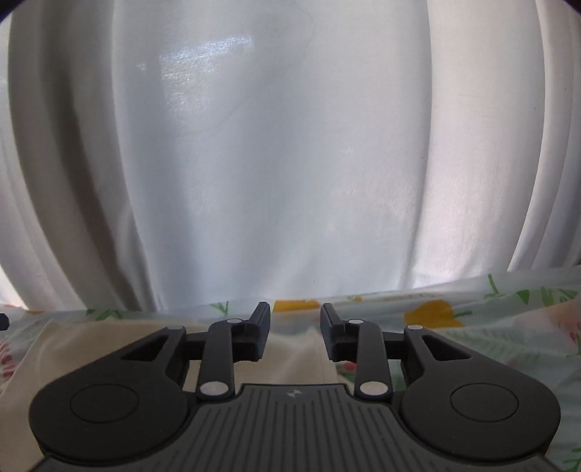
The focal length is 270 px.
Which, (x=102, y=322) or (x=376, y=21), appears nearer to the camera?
(x=376, y=21)

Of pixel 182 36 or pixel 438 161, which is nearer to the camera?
pixel 182 36

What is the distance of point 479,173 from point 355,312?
0.728ft

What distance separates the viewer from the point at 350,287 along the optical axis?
34.9 centimetres

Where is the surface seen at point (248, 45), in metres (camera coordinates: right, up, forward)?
(-0.041, 0.178, 0.190)

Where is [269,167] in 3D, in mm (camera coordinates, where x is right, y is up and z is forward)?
(-25, 77, 259)

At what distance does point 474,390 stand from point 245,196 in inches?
10.22

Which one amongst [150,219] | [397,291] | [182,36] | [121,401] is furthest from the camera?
[397,291]

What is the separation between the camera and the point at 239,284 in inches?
13.34

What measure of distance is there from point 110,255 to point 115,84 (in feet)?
0.697

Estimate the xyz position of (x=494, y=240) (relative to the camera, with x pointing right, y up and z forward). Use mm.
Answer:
(274, 7, 300)

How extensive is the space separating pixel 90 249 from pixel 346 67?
1.208 feet

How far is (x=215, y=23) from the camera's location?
6.80 inches

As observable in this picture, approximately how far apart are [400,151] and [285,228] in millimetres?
149

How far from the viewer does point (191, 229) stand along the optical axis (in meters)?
0.287

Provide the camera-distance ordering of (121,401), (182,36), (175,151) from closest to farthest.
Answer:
(121,401), (182,36), (175,151)

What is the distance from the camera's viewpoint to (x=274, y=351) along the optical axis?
0.776 feet

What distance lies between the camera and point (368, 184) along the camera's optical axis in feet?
0.892

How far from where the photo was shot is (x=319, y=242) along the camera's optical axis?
1.024ft

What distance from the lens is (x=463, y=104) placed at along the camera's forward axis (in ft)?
0.704

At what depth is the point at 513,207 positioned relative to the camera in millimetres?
270

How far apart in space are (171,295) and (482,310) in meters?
0.393

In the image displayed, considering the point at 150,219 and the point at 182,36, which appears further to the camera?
the point at 150,219
